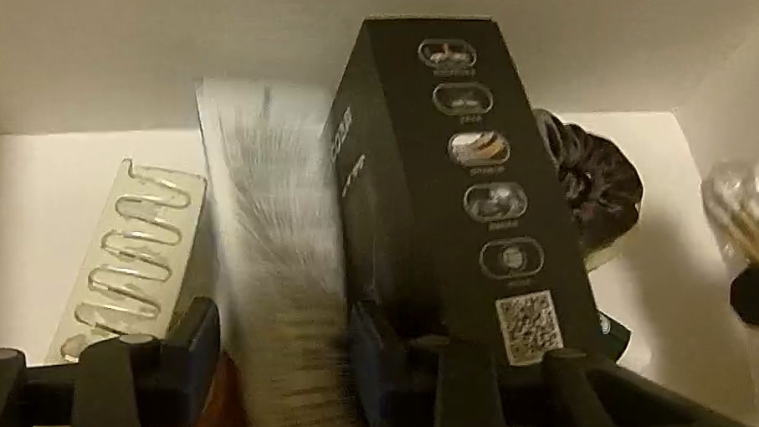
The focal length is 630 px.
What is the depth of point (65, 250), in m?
0.203
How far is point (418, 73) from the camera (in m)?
0.159
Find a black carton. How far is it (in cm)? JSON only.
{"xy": [458, 223], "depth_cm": 14.0}
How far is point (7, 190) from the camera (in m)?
0.210
